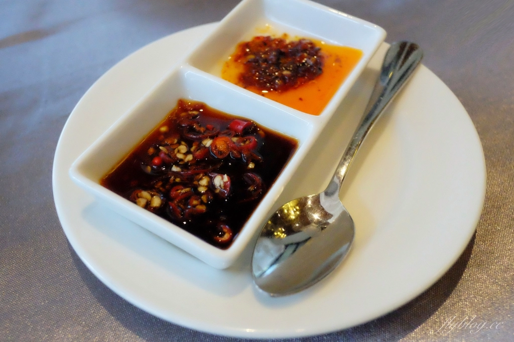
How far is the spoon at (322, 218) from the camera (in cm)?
15.7
